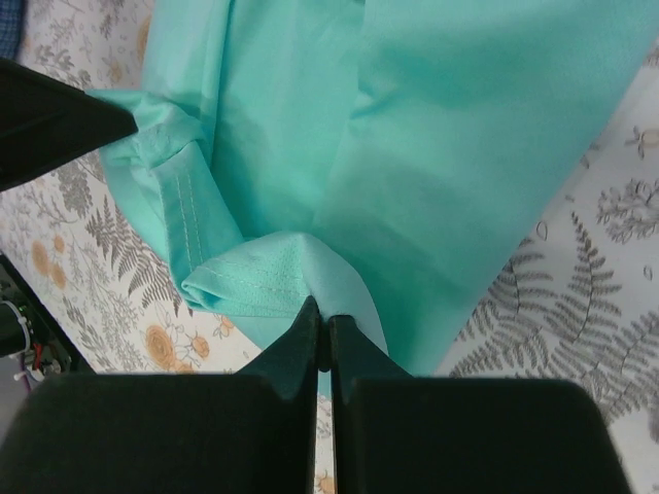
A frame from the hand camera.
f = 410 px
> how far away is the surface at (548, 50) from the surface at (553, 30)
0.3 inches
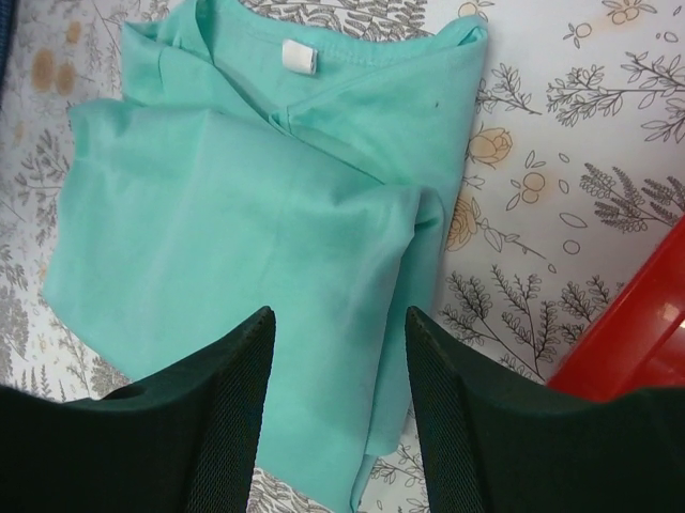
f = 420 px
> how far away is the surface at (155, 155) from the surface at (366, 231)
6.1 inches
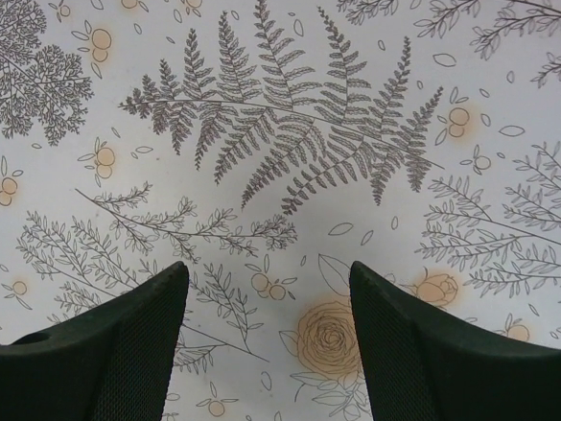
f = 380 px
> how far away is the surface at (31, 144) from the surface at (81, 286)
3.3 inches
